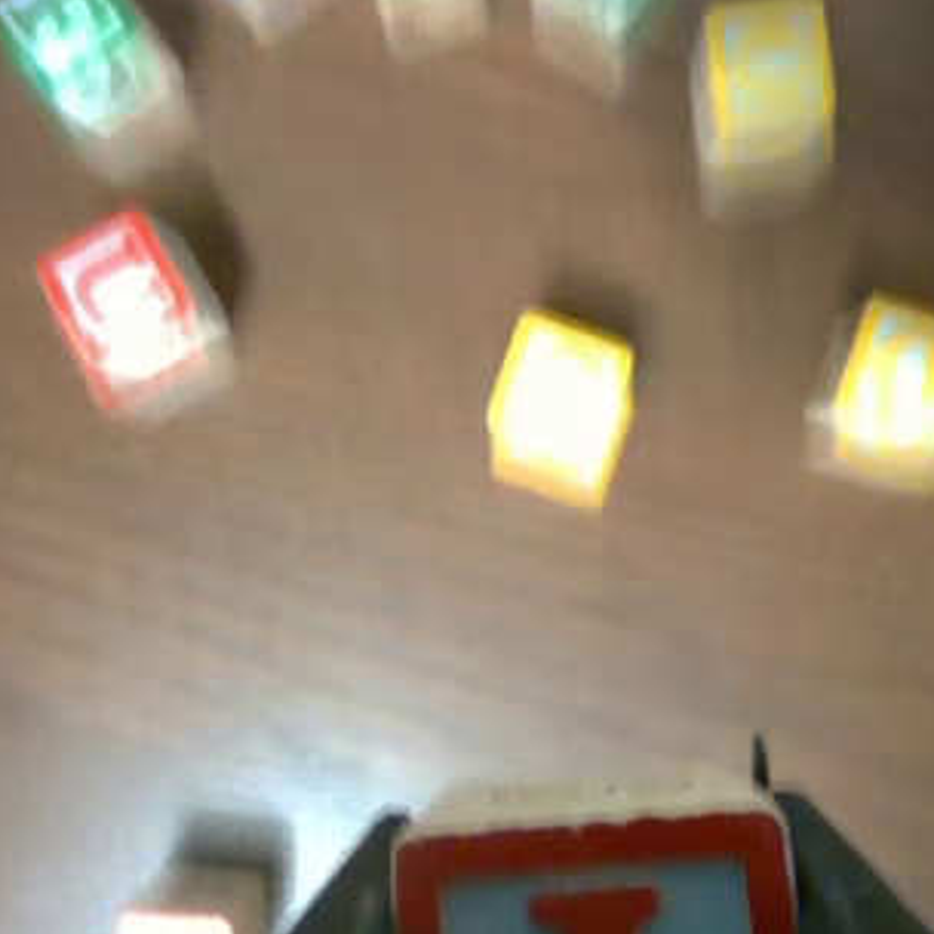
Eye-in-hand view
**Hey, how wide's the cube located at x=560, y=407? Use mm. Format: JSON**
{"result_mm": 33}

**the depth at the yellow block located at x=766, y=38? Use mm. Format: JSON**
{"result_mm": 242}

